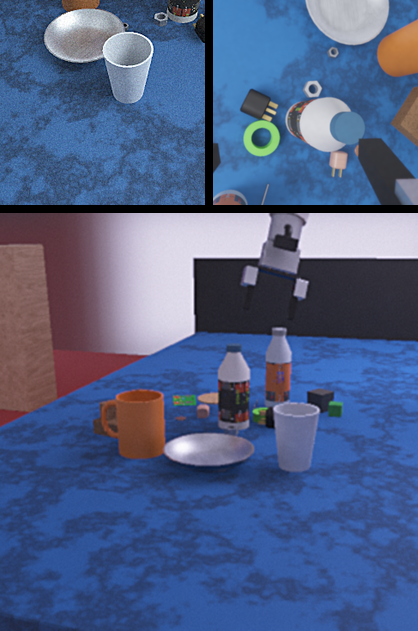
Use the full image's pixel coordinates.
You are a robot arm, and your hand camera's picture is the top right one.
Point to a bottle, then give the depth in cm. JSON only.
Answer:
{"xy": [325, 123], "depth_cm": 20.9}

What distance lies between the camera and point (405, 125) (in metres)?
0.378

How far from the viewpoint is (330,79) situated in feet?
1.206

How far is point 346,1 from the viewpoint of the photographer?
0.378 metres

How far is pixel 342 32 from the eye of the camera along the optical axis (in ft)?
1.214

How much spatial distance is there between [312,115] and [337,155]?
14.4 centimetres

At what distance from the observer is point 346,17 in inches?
14.84

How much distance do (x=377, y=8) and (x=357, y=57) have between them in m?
0.094

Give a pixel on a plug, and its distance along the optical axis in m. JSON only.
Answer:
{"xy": [338, 161], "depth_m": 0.341}

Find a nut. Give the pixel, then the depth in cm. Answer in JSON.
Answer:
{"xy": [316, 87], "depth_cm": 35.1}

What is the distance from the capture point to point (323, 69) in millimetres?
364

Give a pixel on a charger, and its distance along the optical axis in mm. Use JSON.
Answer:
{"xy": [257, 105], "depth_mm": 288}

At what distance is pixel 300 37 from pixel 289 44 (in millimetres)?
22

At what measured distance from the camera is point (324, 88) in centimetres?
36.3

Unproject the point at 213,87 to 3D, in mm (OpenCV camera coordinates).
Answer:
(-156, -22, 308)

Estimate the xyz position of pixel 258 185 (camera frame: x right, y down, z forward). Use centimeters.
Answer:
(-9.0, 13.0, 32.4)

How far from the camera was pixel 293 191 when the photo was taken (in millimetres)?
340

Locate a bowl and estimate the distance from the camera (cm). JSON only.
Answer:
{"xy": [348, 12], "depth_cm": 37.9}

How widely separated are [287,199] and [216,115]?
6.92 inches
